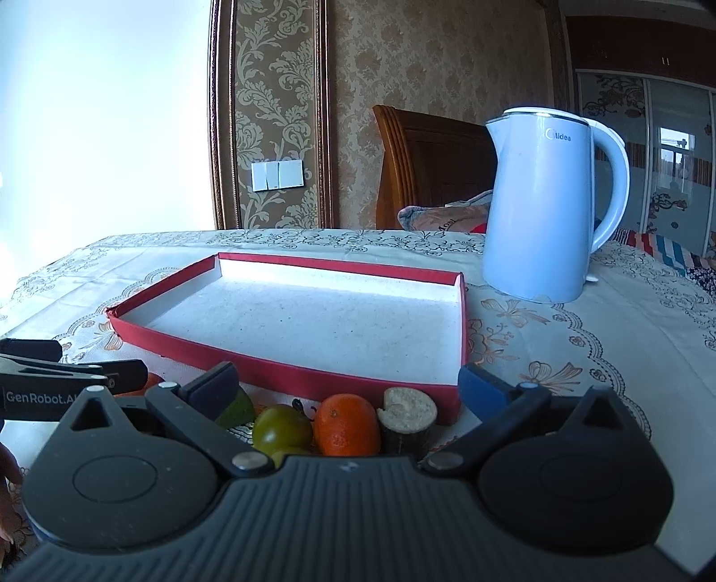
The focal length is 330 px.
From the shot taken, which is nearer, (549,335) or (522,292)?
(549,335)

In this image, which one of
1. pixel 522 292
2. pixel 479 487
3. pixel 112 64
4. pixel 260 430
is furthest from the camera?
pixel 112 64

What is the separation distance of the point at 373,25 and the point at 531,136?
1.161 m

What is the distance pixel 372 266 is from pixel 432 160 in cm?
109.2

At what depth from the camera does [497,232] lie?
1.270 feet

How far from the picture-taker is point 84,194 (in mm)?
742

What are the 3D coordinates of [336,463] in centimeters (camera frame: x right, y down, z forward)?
(-0.2, 3.3, 5.5)

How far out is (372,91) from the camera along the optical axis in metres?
1.165

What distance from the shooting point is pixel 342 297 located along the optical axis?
0.367 meters

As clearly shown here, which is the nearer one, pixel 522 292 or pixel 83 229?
pixel 522 292

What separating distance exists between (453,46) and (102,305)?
5.883 ft

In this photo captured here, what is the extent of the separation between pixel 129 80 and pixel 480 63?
1.713 metres

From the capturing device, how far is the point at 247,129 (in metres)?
0.907

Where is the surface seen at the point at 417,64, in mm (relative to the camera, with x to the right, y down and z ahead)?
(314, -984, 1243)

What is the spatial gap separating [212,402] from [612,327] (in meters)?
0.385

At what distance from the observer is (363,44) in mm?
1070

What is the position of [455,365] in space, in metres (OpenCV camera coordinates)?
(0.087, 0.066, 0.251)

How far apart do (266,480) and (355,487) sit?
0.051ft

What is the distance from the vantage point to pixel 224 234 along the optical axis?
2.210 feet

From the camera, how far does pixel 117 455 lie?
0.157 feet

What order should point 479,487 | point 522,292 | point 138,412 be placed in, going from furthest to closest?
point 522,292
point 138,412
point 479,487

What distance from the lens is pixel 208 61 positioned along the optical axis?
0.761 metres

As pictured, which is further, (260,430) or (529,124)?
(529,124)
